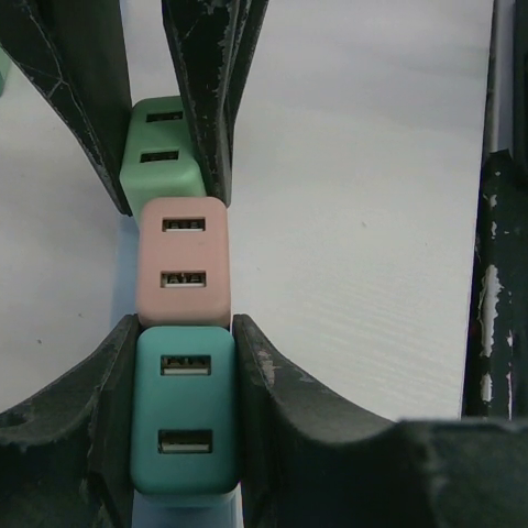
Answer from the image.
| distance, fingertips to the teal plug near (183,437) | 45 mm |
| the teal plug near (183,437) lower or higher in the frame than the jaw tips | lower |
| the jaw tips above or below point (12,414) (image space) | above |
